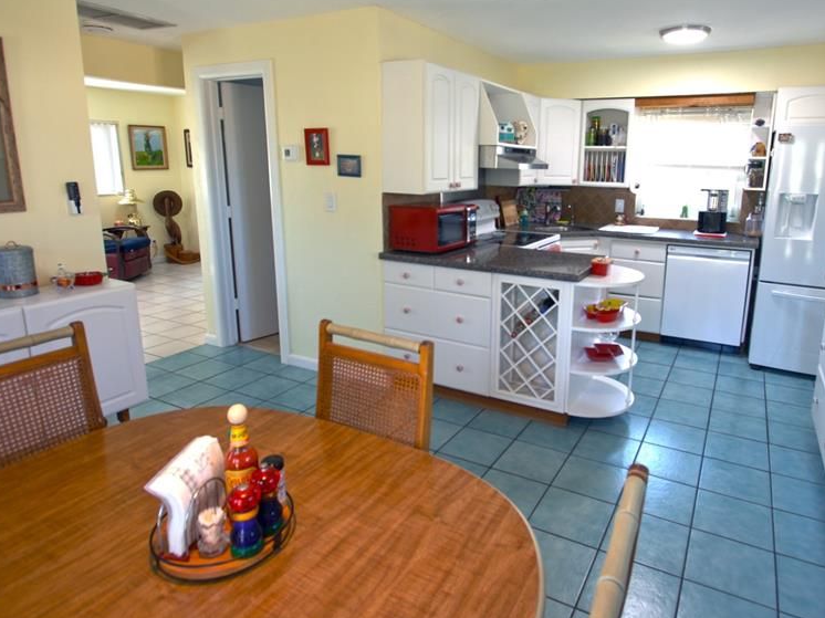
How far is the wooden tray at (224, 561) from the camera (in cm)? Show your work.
Edge pixels: (147, 551), (296, 524)
Actual size: about 28.3 cm
Apparent size = sqrt((296 - 147)^2 + (551 - 524)^2) = 151 px
Focal length: about 520 px
Depth = focal length * actual size / apparent size = 520 * 28.3 / 151 = 97.5 cm
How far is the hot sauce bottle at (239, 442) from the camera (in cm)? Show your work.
Edge pixels: (235, 403), (232, 491)
Actual size: about 17.4 cm
Apparent size = sqrt((235 - 232)^2 + (491 - 403)^2) = 88 px
Depth = focal length * actual size / apparent size = 520 * 17.4 / 88 = 102.8 cm
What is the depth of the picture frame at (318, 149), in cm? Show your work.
Edge pixels: (316, 127), (317, 166)
Actual size: about 25.3 cm
Apparent size = sqrt((317 - 316)^2 + (166 - 127)^2) = 39 px
Depth = focal length * actual size / apparent size = 520 * 25.3 / 39 = 337.3 cm
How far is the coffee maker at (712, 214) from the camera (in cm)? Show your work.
Edge pixels: (715, 188), (711, 235)
Actual size: about 38.9 cm
Apparent size = sqrt((715 - 711)^2 + (235 - 188)^2) = 47 px
Depth = focal length * actual size / apparent size = 520 * 38.9 / 47 = 430.4 cm
